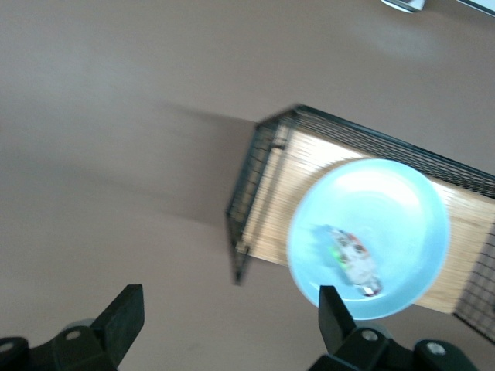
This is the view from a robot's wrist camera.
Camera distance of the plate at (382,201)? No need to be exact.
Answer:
Maybe 34 cm.
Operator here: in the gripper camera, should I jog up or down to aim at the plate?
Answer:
Up, as the camera sees it.
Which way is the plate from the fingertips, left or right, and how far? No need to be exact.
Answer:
About 16 cm right, I think.
